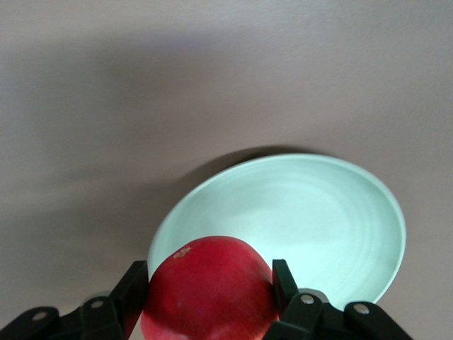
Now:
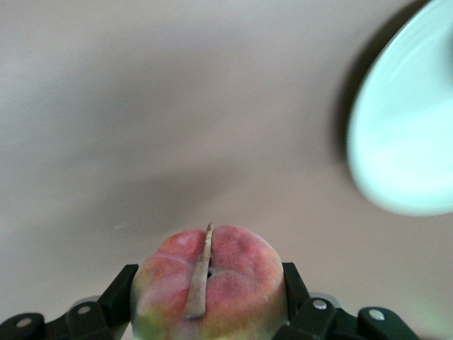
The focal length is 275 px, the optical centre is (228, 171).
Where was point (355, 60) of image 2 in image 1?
[169, 189]
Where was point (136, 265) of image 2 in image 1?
on the gripper
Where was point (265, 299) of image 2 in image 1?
moved
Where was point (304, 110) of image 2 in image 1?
[116, 225]
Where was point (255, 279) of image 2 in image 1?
moved
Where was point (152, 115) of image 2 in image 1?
out of view
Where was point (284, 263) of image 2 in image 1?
on the gripper
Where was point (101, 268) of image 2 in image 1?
out of view
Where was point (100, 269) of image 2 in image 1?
out of view
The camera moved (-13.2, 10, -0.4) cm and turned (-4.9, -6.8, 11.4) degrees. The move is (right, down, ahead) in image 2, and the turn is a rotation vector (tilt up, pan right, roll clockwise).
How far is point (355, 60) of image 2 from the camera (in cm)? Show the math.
Match in image 1: (169, 189)
Lens distortion: small
With the camera's turn undone = (169, 189) rotated by (4.9, 6.8, -11.4) degrees = (205, 173)
Shift in x = 205 − 355 = -150 px
Pixels from centre = 205 − 228 = -23 px
Depth = (focal length × move right − pixels from centre × move ahead) ÷ shift = (275 × (-13.2) − (-23) × (-0.4)) ÷ (-150) = (-3630 − 9.2) ÷ (-150) = -3639.2 ÷ (-150) = 24.3 cm
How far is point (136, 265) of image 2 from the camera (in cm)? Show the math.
Match in image 1: it moves with the camera, so can't triangulate
Depth ≈ 15.0 cm
